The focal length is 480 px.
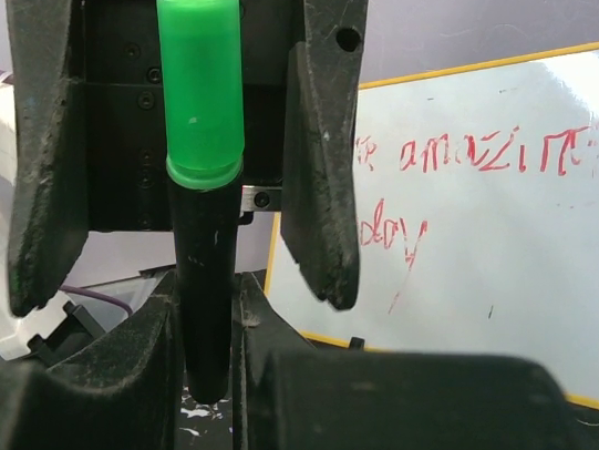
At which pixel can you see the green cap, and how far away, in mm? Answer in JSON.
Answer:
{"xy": [202, 74], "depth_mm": 79}

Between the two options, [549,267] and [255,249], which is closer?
[549,267]

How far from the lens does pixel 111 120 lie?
0.14 meters

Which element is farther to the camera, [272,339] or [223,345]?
[223,345]

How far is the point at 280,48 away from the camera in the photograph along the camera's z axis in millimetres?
148

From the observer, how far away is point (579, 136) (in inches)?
15.92

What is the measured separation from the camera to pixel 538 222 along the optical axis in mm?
412

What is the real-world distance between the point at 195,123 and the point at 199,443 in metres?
0.44

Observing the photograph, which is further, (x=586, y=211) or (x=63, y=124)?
(x=586, y=211)

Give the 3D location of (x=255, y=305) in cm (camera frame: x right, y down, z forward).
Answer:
(-1.0, 1.8, 10.8)

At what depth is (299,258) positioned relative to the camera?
0.13 metres

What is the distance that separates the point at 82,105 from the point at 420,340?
39.1cm

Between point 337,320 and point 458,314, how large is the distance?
0.12 metres

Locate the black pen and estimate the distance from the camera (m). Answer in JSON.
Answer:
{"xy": [206, 274], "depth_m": 0.105}

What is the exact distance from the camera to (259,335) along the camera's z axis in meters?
0.09

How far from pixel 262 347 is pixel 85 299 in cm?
74.4

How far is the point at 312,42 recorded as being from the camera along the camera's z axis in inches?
5.33

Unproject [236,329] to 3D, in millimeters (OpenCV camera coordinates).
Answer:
(-13, 21, 96)

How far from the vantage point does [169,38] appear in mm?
76
